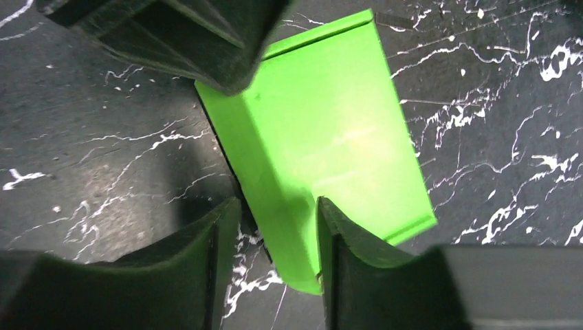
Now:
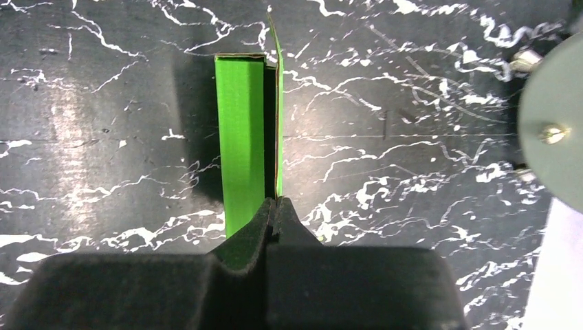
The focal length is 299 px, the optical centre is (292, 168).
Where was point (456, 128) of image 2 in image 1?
[480, 14]
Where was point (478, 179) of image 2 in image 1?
[545, 76]
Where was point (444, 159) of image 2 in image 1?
[480, 66]
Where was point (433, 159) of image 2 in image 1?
[463, 72]
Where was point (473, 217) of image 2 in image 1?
[558, 134]
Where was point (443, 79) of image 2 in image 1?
out of view
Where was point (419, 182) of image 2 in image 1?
[455, 112]
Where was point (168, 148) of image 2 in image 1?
[22, 199]
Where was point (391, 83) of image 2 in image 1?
out of view
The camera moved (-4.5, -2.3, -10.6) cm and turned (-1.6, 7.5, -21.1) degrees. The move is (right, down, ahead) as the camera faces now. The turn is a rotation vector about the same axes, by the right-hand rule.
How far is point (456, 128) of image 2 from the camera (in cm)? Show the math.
In image 1: (480, 14)
Lens distortion: small
Corrected for the turn = (480, 14) rotated by (1.6, -7.5, 21.1) degrees = (472, 82)
Shift in y = 82 - 128 = -46 px
Pixels from centre = 82 - 168 = -86 px
Depth = (focal length × move down - pixels from centre × move ahead) / shift = (299 × (-2.3) - (-86) × (-10.6)) / (-46) = (-687.7 - 911.6) / (-46) = -1599.3 / (-46) = 34.8 cm
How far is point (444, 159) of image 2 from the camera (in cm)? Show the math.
In image 1: (480, 66)
Lens distortion: small
Corrected for the turn = (480, 66) rotated by (1.6, -7.5, 21.1) degrees = (454, 128)
Shift in y = 128 - 159 = -31 px
Pixels from centre = 128 - 168 = -40 px
Depth = (focal length × move down - pixels from centre × move ahead) / shift = (299 × (-2.3) - (-40) × (-10.6)) / (-31) = (-687.7 - 424) / (-31) = -1111.7 / (-31) = 35.9 cm
